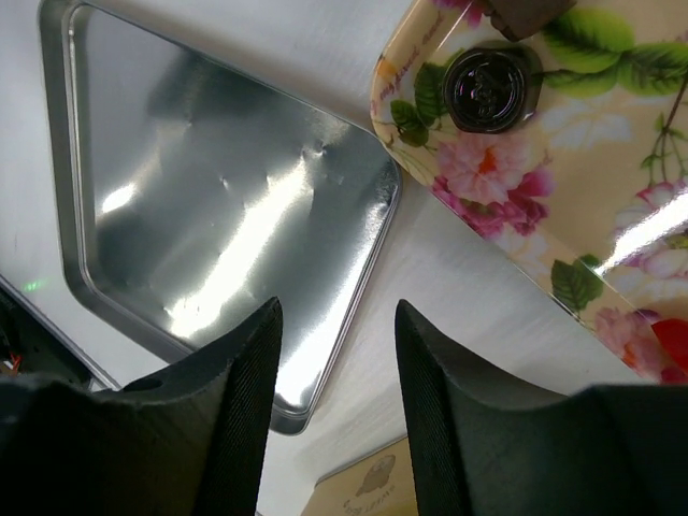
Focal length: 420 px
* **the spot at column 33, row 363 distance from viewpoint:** 359 millimeters
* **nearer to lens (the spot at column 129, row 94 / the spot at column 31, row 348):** the spot at column 129, row 94
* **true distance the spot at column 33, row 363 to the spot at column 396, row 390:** 332 millimeters
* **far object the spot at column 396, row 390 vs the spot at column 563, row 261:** the spot at column 396, row 390
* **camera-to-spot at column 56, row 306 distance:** 319 millimeters
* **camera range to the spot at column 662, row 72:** 111 millimeters
